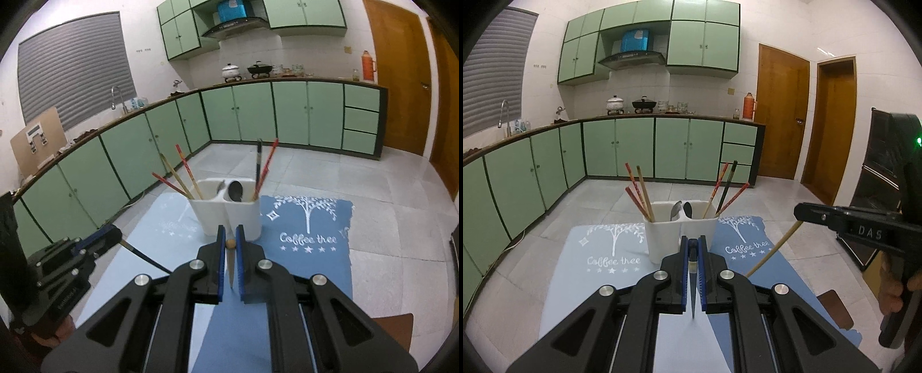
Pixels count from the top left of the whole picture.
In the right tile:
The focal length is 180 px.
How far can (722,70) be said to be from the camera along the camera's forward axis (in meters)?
1.555

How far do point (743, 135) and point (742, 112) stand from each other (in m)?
0.595

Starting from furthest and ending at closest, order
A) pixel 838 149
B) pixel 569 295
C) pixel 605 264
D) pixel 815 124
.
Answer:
pixel 815 124 > pixel 838 149 > pixel 605 264 > pixel 569 295

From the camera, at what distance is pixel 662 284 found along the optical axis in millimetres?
72

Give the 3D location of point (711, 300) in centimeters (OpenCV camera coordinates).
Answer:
(0.8, 4.4, 6.5)

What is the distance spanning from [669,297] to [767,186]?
2.374 metres

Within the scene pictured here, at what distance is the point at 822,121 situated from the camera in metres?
1.983

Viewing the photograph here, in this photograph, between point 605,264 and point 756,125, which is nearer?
point 605,264

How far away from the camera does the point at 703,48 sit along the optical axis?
1.421 metres

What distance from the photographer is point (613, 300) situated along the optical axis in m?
0.059

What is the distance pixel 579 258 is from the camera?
347mm

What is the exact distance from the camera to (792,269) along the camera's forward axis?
36.8 centimetres

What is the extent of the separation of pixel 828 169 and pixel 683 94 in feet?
7.517

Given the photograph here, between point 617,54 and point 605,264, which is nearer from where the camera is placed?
point 605,264

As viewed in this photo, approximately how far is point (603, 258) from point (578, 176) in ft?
6.265

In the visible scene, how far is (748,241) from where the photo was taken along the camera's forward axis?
0.465 metres

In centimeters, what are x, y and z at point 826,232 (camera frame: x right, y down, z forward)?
(131.4, 36.4, 132.9)
